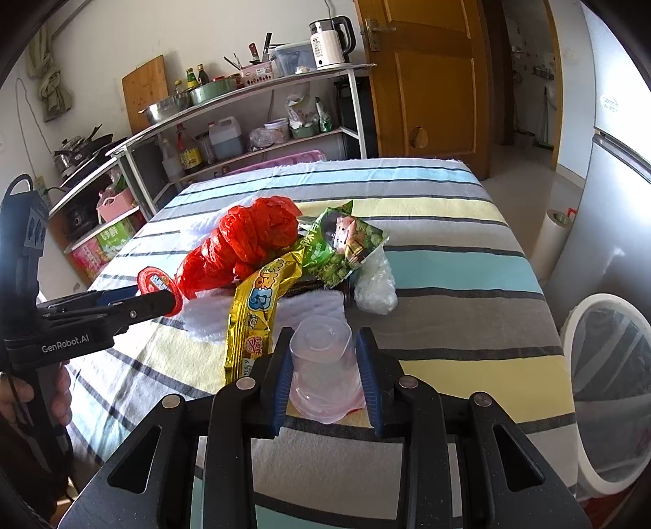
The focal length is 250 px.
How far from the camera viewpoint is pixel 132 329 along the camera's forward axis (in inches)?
7.77

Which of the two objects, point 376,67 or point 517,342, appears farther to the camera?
point 376,67

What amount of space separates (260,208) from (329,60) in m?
0.929

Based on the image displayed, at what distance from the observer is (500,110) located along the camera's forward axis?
170.8 cm

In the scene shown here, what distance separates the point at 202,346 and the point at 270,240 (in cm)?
9.9

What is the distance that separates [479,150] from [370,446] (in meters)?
1.650

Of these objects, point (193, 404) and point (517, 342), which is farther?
point (517, 342)

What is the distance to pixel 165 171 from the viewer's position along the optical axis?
41.98 inches

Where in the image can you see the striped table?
(448, 261)

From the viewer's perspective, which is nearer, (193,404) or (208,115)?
(193,404)

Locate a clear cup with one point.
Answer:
(324,366)

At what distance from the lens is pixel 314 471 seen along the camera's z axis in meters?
0.100

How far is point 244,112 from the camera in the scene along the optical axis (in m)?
1.112

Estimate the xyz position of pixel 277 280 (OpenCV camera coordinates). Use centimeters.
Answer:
(-2.6, 0.4, 13.6)

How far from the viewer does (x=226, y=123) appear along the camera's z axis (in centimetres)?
101.9

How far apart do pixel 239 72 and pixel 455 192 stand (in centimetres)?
120.4

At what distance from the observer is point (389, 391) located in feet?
0.241

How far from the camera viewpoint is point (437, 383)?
124mm

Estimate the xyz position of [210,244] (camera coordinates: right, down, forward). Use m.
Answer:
(-0.092, -0.024, 0.189)

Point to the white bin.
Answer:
[610, 391]
